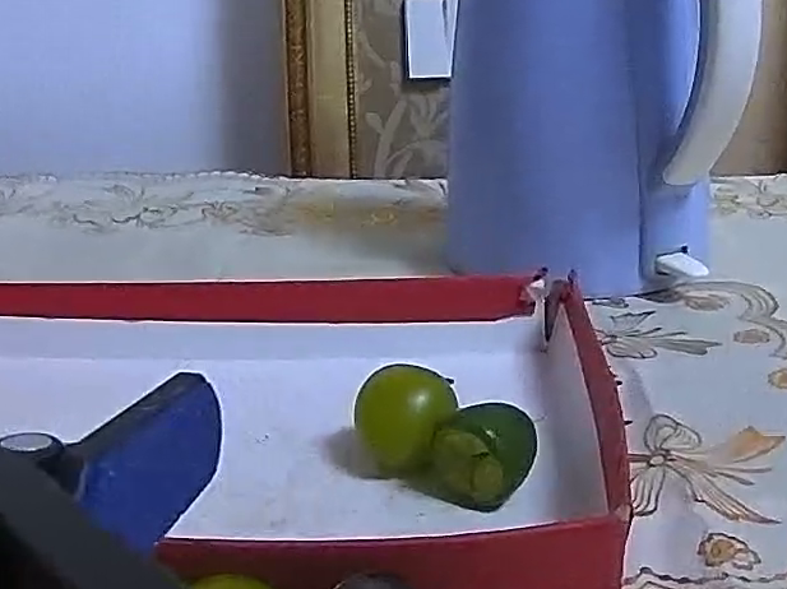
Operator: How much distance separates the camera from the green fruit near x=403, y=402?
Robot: 30.3 centimetres.
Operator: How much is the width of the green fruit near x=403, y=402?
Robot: 2.9 centimetres.
